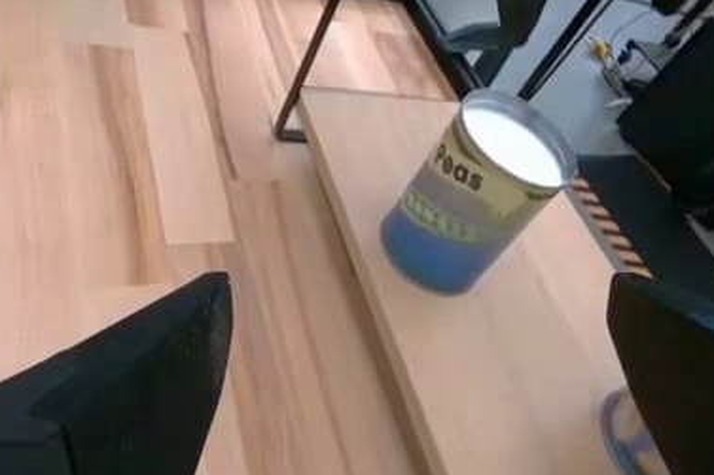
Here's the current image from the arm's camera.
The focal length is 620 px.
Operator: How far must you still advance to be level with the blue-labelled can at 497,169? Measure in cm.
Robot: 17.7 centimeters
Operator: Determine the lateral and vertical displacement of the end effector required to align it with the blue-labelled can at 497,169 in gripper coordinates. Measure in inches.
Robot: right: 1.9 inches; down: 1.5 inches
